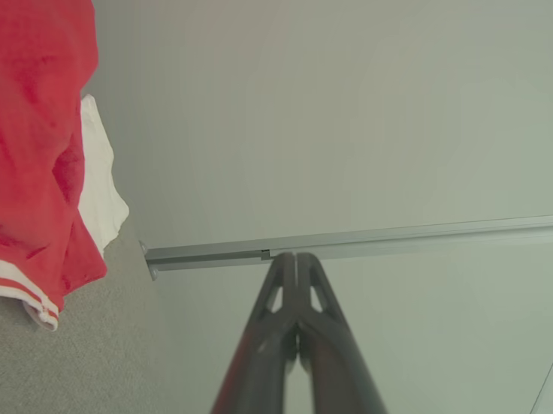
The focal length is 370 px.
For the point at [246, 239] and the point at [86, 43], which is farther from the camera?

The point at [246, 239]

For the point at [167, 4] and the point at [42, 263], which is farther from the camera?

The point at [167, 4]

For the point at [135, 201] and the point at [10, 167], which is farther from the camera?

The point at [135, 201]

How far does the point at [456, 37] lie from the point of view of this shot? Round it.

23 inches

